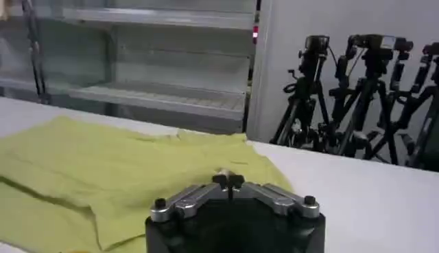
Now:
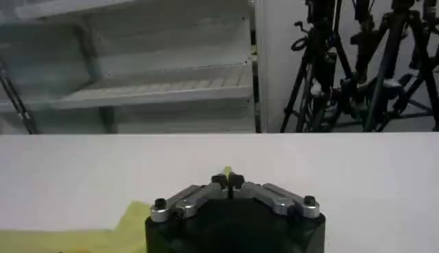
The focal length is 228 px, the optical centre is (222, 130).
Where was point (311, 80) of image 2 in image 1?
[294, 119]
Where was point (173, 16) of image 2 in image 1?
[191, 42]
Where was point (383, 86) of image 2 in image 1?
[352, 136]
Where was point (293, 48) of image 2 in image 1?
[285, 90]
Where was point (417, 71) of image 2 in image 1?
[383, 130]
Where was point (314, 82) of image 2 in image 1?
[297, 121]
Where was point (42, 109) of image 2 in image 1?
[58, 95]
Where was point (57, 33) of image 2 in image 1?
[88, 34]
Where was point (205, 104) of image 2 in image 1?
[201, 121]
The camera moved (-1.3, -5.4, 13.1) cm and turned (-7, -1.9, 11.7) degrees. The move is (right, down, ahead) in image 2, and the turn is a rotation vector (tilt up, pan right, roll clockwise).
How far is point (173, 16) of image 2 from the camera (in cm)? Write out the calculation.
Match in image 1: (191, 42)
Lens distortion: small
With the camera's turn undone = (191, 42) rotated by (7, 1.9, -11.7) degrees = (176, 17)
Shift in x = 176 - 173 = 3 px, too small to triangulate
Depth by eye: about 111.2 cm
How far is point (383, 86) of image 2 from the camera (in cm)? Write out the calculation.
Match in image 1: (352, 136)
Lens distortion: small
With the camera's turn undone = (352, 136) rotated by (7, 1.9, -11.7) degrees = (359, 80)
Shift in x = 359 - 383 = -24 px
Pixels from centre = 359 - 222 = 137 px
Depth = (focal length * move right - pixels from centre * move ahead) / shift = (228 * (-1.3) - 137 * 13.1) / (-24) = (-296.4 - 1794.7) / (-24) = -2091.1 / (-24) = 87.1 cm
